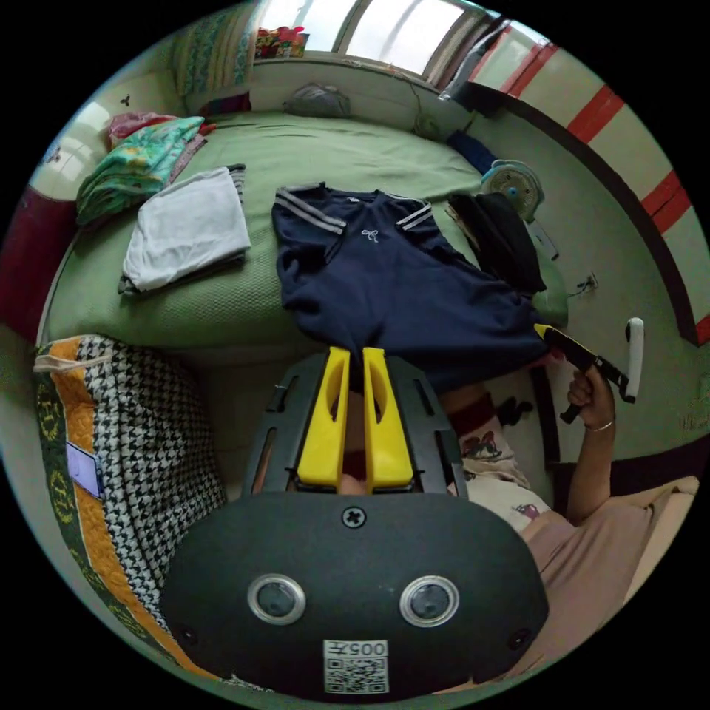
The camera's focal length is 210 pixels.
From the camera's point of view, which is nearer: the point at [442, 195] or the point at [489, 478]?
The point at [489, 478]
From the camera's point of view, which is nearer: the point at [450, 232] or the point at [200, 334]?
The point at [200, 334]
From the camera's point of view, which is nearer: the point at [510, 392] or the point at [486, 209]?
The point at [486, 209]
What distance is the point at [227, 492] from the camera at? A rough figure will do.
603 mm
